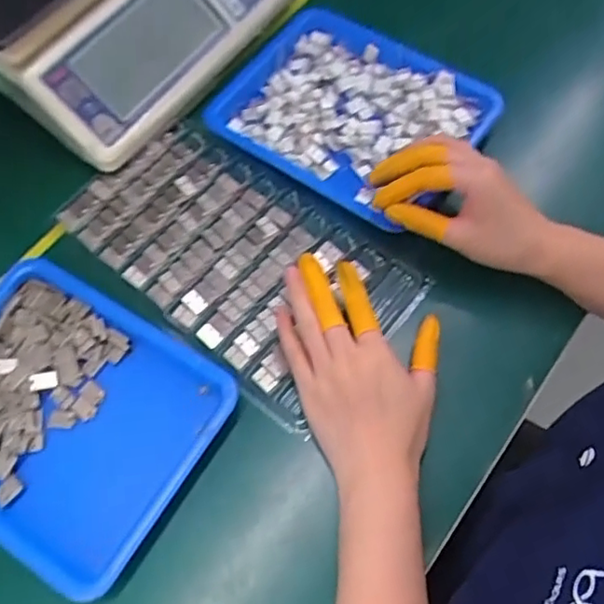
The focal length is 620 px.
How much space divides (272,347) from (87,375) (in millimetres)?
143

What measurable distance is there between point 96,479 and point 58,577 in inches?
2.68

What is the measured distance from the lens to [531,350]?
17.91 inches

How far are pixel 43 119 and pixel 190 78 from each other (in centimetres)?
13.3

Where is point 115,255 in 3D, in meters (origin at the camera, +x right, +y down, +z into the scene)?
(-0.156, -0.039, 0.516)

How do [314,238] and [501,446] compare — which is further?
[314,238]

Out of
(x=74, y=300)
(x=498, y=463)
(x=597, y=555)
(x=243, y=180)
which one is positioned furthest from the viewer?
(x=243, y=180)

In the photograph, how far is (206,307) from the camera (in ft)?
1.59

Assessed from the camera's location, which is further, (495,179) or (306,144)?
(306,144)

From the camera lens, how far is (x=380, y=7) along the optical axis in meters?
0.79

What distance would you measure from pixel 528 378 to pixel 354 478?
0.15 m

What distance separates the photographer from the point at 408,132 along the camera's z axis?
536 millimetres

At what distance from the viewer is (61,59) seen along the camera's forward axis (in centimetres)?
49.4

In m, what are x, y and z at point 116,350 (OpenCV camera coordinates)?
(-0.142, 0.037, 0.472)

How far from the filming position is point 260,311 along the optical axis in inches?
18.90

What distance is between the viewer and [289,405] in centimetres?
45.4

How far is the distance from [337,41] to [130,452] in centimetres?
40.8

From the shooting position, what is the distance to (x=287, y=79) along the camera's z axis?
56.9 centimetres

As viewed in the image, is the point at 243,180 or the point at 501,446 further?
the point at 243,180

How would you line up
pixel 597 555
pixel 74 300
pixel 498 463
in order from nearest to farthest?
pixel 597 555
pixel 498 463
pixel 74 300

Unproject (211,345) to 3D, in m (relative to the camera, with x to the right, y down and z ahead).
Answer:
(-0.071, 0.034, 0.480)

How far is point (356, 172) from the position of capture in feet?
1.73

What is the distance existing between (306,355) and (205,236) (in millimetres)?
148
